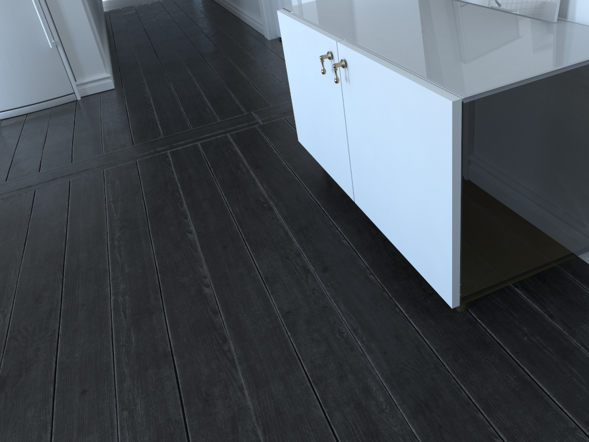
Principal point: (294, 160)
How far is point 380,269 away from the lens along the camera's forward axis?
1.72 metres

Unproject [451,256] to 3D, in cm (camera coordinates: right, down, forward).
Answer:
(40, 24, 129)

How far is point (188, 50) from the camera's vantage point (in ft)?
14.9

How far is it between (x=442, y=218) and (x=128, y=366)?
1.02 m

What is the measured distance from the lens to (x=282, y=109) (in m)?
3.04

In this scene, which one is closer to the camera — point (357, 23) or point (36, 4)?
point (36, 4)

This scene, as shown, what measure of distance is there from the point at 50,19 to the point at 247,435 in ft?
10.5

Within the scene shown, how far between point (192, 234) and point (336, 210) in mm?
592

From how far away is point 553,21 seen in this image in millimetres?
1408

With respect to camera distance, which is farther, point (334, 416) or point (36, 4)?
point (36, 4)

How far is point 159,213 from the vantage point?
2.24 m

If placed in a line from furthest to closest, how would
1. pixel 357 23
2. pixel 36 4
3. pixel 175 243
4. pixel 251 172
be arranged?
pixel 357 23 → pixel 36 4 → pixel 251 172 → pixel 175 243

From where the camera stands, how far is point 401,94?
129 cm

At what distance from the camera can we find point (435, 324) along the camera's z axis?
1484mm

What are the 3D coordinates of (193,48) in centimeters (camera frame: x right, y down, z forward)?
(-91, -101, 457)

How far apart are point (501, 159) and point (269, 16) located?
237 inches

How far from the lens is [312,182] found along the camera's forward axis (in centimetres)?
228

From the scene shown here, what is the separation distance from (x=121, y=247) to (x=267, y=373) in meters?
0.93

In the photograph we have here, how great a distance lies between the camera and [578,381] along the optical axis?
4.15 ft

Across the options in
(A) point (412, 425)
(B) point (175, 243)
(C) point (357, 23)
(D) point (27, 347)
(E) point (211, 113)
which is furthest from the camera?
(C) point (357, 23)

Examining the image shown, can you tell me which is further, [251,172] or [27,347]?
[251,172]

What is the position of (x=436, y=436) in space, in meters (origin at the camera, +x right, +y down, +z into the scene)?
(0.34, 0.65, 1.20)

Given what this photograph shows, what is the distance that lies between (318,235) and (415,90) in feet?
2.88
